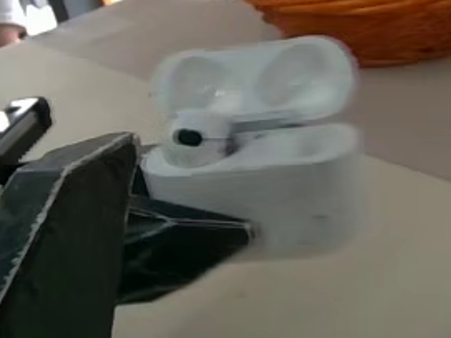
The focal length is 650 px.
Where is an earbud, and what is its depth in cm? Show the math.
Pixel: (198, 142)
Opposite edges: (167, 139), (233, 139)
Size in the image = 233 - 167 = 66 px
True size ~ 1.7 cm
Distance = focal length * true size / size in the image = 650 * 1.7 / 66 = 16.7 cm
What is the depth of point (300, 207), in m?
0.166
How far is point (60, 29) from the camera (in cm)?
69.6
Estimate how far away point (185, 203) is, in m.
0.170
